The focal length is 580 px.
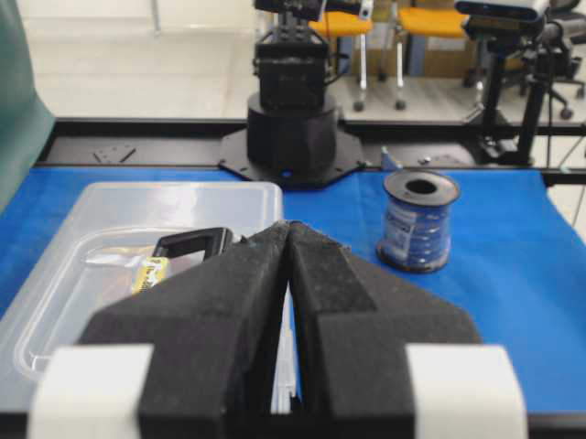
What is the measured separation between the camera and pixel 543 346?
0.289 ft

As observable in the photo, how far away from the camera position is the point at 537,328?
0.090 metres

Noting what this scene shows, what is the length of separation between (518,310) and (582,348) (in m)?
0.011

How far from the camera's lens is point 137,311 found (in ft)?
0.215

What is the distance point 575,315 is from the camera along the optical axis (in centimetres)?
9.2

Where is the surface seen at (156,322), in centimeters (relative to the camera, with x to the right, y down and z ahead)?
(-1.4, 1.2, 6.3)

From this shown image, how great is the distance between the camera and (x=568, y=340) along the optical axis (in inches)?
3.46

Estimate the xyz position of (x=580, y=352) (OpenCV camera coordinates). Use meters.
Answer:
(0.045, 0.021, 0.087)

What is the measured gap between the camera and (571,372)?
0.286 feet

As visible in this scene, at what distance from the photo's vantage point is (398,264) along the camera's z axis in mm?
563

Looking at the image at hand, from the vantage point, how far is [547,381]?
88 mm

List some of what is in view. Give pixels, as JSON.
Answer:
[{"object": "tool box", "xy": [183, 206]}]
